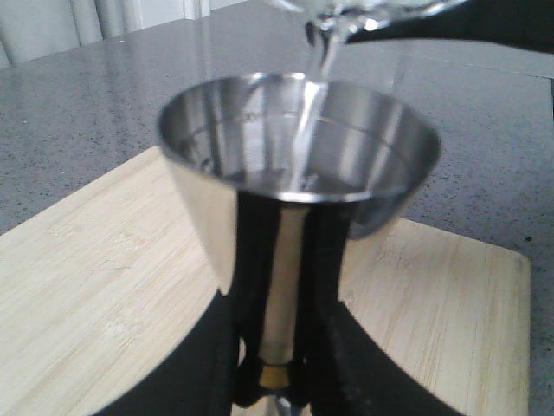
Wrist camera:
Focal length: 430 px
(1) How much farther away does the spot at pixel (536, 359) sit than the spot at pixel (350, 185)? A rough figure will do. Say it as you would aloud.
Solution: four inches
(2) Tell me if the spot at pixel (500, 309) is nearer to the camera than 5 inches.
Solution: no
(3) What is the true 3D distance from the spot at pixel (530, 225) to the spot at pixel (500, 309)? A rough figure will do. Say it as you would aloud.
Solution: five inches
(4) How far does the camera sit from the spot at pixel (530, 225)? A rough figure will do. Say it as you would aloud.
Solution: twelve inches
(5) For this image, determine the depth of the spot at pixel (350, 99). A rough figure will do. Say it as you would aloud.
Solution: four inches
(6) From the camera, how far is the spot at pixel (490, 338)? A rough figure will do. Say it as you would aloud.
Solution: eight inches
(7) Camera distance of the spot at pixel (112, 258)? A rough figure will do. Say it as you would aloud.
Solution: nine inches
